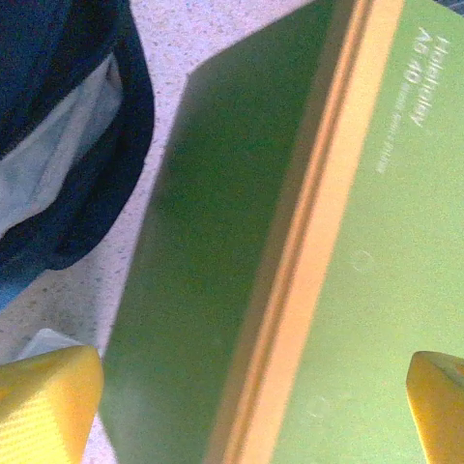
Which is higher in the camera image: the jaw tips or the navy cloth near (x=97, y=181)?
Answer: the navy cloth near (x=97, y=181)
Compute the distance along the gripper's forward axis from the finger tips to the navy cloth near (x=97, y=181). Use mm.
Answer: ~111 mm
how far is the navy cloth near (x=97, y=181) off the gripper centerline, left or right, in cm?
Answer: left: 7.9 cm
